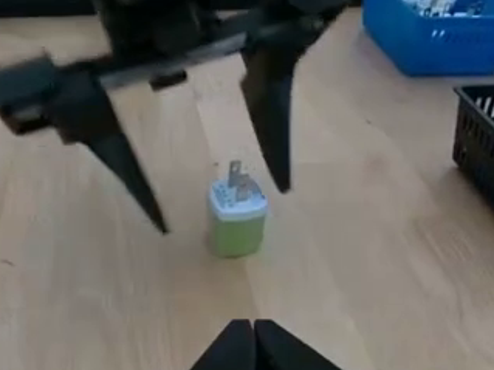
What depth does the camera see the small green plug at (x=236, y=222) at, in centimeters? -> 27.2 cm
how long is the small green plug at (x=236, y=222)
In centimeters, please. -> 5.4 cm
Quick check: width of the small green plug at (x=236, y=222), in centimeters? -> 3.2 cm
